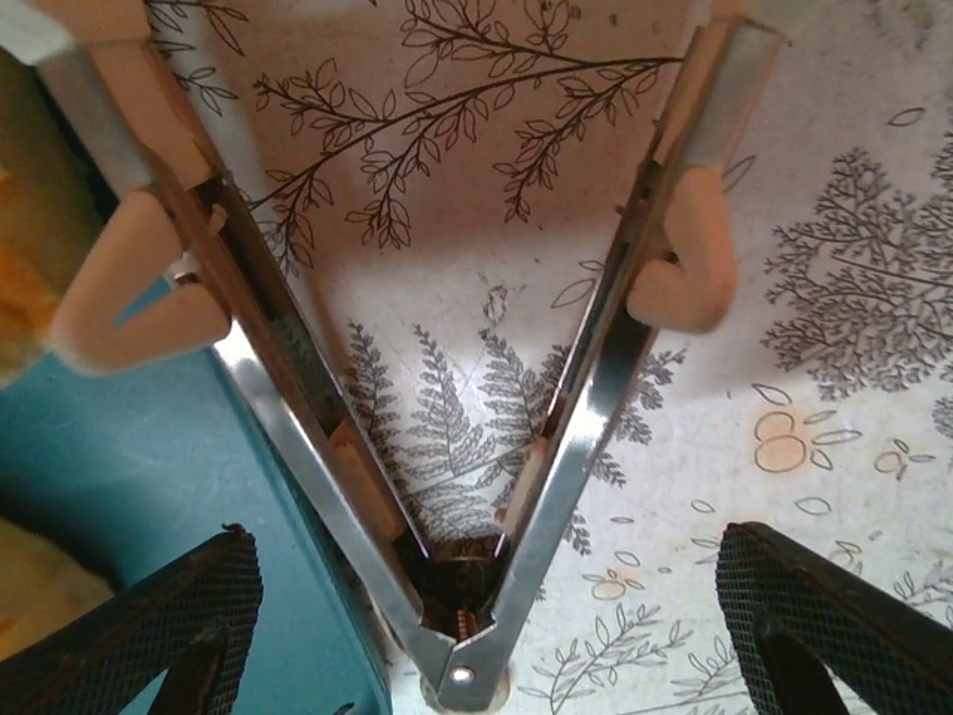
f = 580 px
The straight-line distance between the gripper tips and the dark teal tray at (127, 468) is 8.0 cm.
